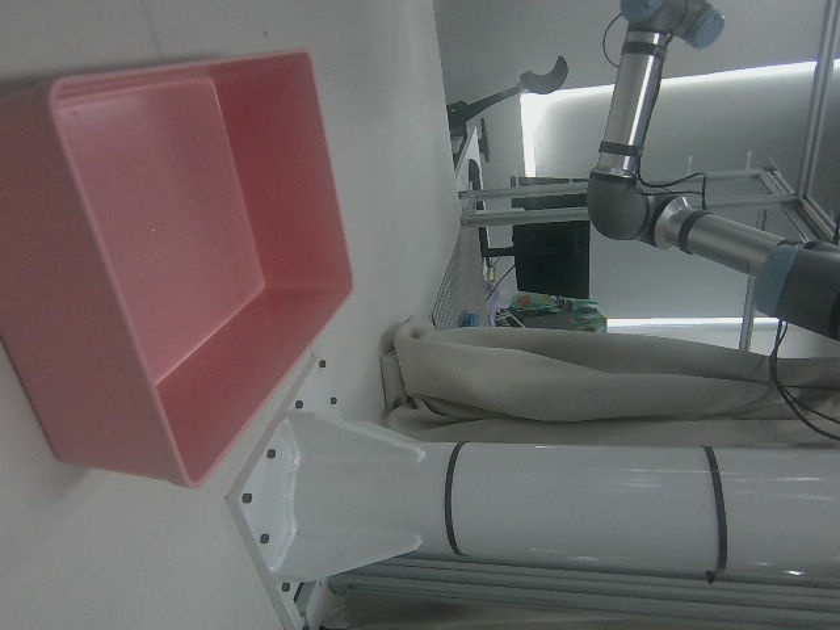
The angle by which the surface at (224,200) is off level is 0°.
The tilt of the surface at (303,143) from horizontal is 88°.
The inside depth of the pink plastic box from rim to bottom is 0.099 m.
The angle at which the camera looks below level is 15°.
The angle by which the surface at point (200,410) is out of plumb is 1°.
